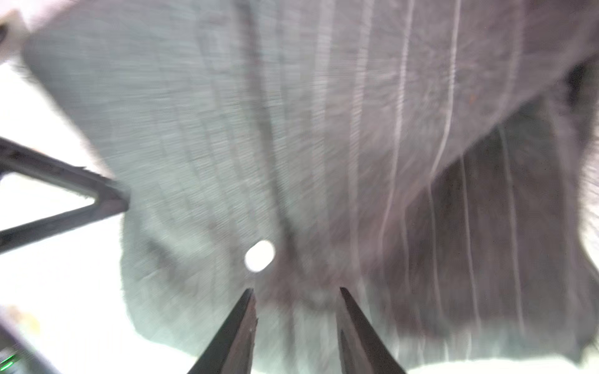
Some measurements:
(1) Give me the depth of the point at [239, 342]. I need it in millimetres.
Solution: 70 mm
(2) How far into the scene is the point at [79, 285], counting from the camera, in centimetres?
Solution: 22.8 cm
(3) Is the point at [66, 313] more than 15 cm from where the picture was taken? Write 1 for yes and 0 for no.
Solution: 1
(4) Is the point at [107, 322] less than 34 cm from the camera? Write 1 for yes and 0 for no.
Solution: 1
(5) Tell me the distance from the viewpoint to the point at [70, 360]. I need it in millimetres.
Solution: 255 mm
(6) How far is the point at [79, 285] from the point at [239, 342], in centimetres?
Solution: 27.4 cm
